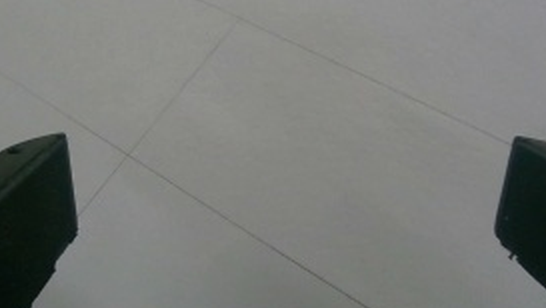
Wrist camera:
the white tabletop at (321, 39) observed depth = 22.1cm
Distance (pixel (207, 5), the white tabletop at (321, 39)) = 6.5cm
camera depth of pixel (207, 179) = 19.2cm
pixel (207, 5) z-depth = 23.1cm
more distant: pixel (533, 175) or pixel (111, 1) = pixel (111, 1)
pixel (157, 99) depth (from camera) = 20.8cm
pixel (237, 161) depth = 19.5cm
